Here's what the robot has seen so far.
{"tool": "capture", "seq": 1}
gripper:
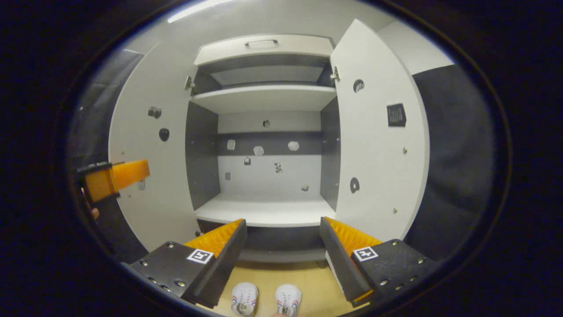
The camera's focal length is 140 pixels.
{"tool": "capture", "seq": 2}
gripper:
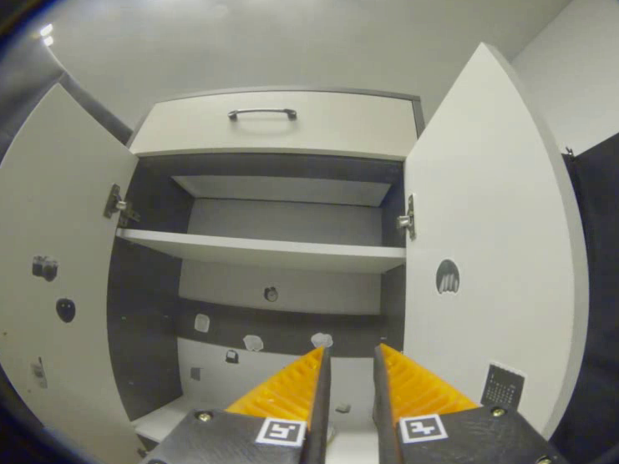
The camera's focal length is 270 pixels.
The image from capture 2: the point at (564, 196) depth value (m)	0.088
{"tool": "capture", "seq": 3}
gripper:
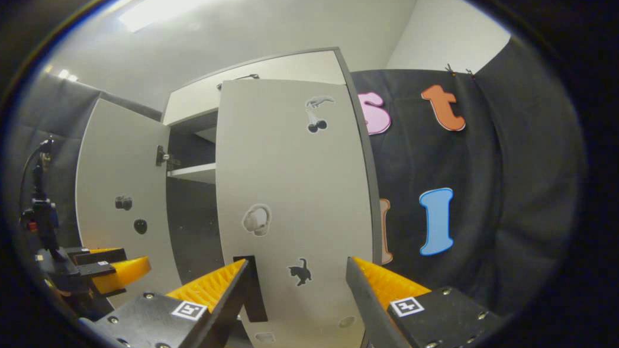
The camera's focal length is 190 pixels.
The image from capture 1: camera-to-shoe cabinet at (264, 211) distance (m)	0.483
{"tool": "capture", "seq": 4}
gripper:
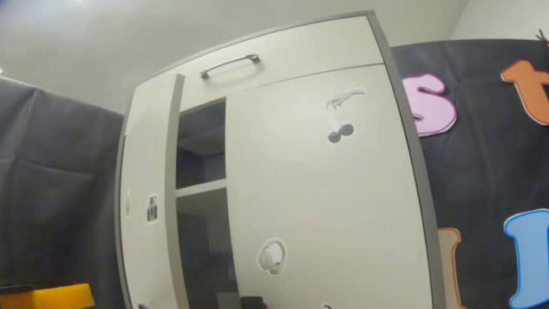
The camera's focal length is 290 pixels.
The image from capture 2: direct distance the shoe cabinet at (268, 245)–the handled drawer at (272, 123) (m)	0.228
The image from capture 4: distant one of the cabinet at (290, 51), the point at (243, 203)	cabinet at (290, 51)
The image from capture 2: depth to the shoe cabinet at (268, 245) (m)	0.380
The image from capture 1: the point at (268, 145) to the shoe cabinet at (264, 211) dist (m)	0.332
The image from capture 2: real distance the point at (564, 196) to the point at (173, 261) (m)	0.706
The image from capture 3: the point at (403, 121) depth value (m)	0.703
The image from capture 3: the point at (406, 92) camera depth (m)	0.737
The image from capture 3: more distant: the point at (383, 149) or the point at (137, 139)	point at (383, 149)
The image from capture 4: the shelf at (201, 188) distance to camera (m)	0.469
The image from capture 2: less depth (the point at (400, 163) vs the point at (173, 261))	point at (400, 163)
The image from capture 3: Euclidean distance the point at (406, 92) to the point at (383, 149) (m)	0.371
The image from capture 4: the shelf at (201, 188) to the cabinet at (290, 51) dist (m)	0.310
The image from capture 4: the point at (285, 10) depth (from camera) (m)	1.417
